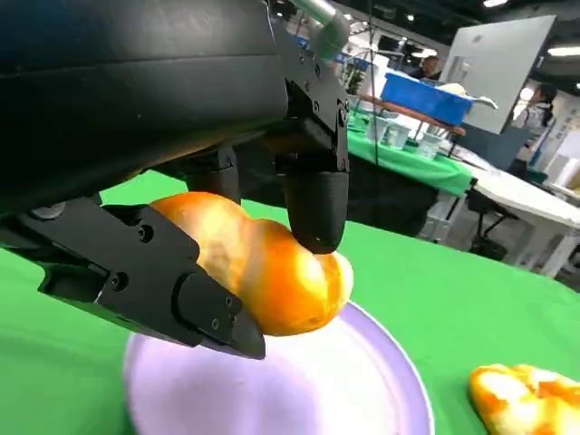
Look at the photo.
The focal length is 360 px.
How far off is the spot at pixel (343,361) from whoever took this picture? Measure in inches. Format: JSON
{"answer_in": 10.7}
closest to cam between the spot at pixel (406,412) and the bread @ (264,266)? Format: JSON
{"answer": "bread @ (264,266)"}
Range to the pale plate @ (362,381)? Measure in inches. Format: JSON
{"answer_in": 10.1}
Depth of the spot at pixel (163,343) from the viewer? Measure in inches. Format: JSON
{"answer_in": 9.1}
